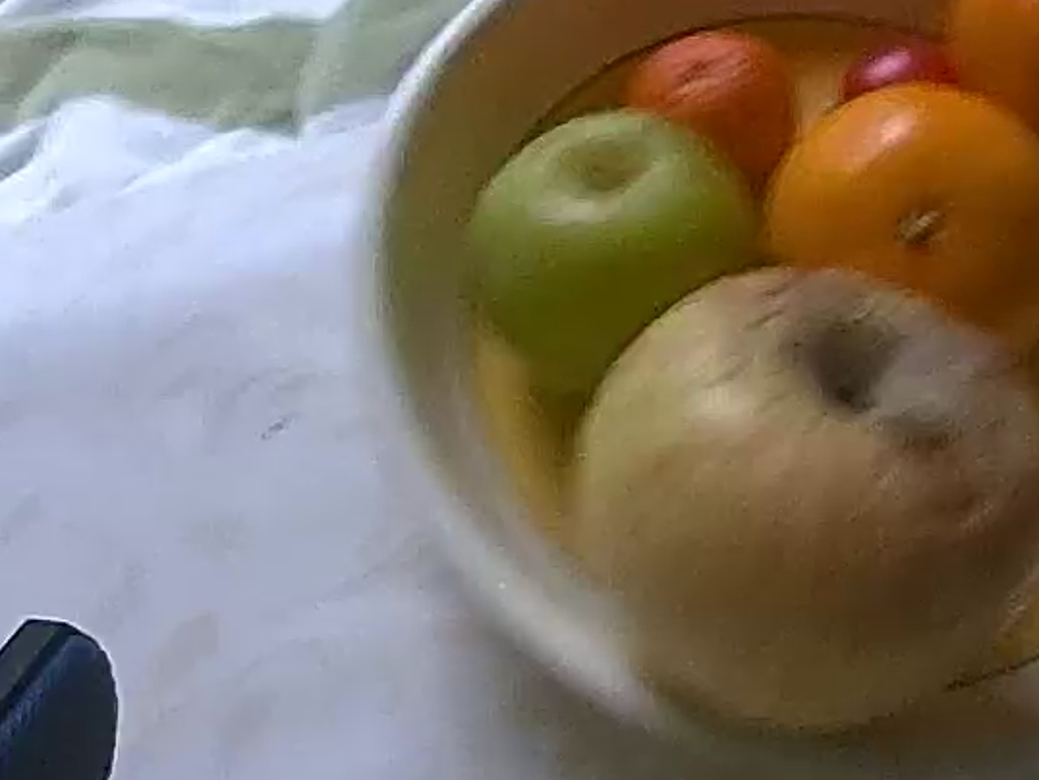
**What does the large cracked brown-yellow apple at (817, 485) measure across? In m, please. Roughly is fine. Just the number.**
0.07

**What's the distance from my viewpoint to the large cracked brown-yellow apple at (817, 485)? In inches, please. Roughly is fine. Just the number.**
6

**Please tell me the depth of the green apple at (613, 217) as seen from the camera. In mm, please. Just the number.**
200

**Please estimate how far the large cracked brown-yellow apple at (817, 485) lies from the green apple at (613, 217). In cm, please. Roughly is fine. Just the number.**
7

